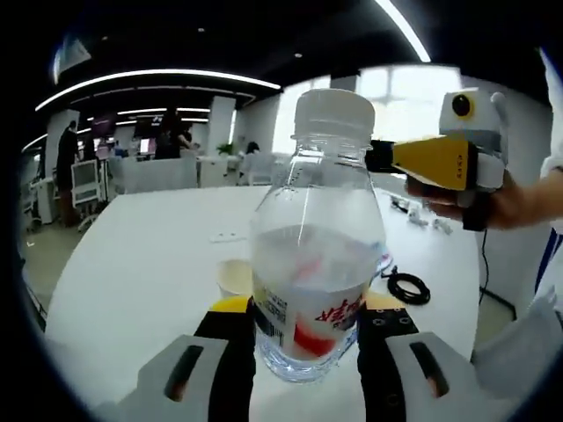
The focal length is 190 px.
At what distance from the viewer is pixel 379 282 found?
0.368 metres

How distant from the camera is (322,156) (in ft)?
0.207

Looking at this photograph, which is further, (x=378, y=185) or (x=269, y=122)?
(x=269, y=122)

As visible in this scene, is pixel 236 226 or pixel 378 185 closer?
pixel 236 226

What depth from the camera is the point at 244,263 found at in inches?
9.83

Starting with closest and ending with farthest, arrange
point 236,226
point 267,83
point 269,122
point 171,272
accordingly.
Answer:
1. point 171,272
2. point 236,226
3. point 267,83
4. point 269,122

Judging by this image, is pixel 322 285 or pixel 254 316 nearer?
pixel 322 285

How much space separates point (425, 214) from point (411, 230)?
54.7 centimetres

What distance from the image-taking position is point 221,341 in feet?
0.199

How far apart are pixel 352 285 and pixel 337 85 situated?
11.976 feet

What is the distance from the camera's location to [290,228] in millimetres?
65

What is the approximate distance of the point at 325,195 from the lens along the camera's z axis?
0.064 m

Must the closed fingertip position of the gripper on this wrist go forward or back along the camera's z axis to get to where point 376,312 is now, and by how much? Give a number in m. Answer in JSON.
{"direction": "back", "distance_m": 0.043}

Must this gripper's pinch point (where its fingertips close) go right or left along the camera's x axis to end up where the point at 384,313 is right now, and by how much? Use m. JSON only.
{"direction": "right", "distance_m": 0.046}

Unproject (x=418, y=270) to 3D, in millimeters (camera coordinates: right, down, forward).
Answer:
(326, 150, 424)

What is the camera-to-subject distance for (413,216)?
880 millimetres

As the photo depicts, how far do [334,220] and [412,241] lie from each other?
70.5 centimetres

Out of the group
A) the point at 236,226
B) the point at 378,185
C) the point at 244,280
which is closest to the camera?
the point at 244,280

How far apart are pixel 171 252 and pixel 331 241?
1.396 ft

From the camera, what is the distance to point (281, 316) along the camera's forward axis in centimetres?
7.4

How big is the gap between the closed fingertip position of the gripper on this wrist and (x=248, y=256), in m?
0.307

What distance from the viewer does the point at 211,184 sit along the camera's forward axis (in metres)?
2.580

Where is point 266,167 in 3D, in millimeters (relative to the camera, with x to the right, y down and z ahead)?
(-550, -818, 3062)

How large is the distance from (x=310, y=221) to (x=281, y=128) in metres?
4.726

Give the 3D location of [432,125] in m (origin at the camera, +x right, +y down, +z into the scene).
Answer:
(1.700, -1.160, 1.737)

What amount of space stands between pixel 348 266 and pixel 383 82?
3.157 m

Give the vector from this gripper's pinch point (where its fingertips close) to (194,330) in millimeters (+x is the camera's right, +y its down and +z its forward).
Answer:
(-145, 110, 72)
